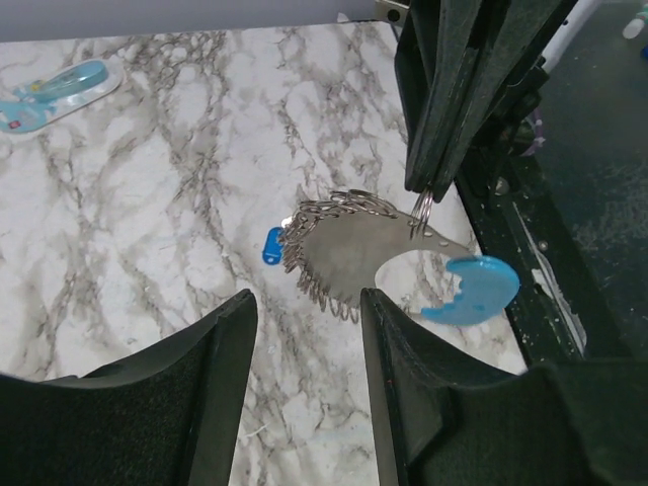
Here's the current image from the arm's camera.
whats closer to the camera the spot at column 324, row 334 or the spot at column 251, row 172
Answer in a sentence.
The spot at column 324, row 334 is closer to the camera.
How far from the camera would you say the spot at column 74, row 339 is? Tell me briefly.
About 405mm from the camera.
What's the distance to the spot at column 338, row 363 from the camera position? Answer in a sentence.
I'd estimate 424mm.
